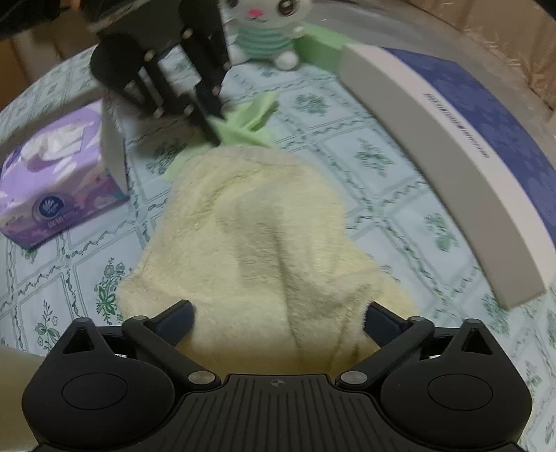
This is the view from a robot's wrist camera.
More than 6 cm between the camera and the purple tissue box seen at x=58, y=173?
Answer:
yep
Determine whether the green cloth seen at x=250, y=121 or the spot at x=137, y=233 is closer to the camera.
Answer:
The spot at x=137, y=233, I think.
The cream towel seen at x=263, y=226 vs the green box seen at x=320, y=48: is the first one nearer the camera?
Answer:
yep
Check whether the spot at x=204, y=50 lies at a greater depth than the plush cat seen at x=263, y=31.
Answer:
nope
